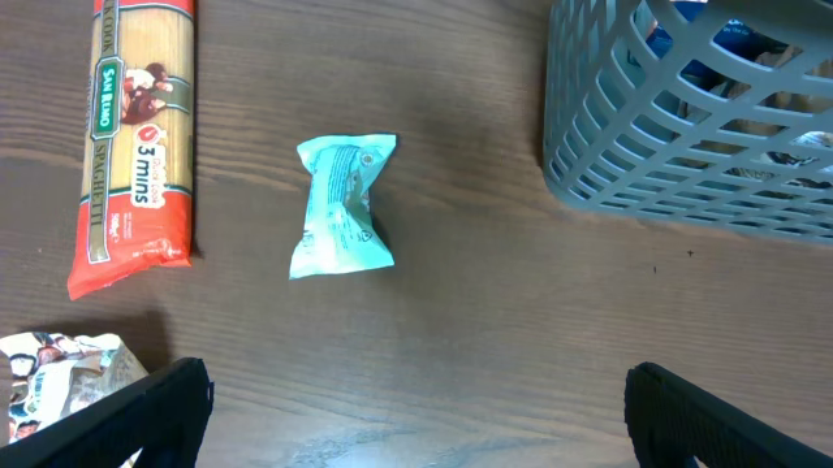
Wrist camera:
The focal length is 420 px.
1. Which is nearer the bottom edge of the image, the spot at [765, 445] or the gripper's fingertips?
The spot at [765, 445].
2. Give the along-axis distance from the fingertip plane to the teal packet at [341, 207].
Around 0.220 m.
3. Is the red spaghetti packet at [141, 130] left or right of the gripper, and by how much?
Left: 0.230 m.
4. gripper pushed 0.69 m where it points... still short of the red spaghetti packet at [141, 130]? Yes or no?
No.
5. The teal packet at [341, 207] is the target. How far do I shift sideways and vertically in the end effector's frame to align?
Left: 0.057 m, down: 0.048 m.
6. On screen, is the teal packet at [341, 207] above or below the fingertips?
Above.
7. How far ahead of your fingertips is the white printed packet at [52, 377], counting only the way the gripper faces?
Around 0.150 m.
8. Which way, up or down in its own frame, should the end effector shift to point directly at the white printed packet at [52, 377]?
Down.
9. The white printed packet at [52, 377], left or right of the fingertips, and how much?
Left: 0.259 m.
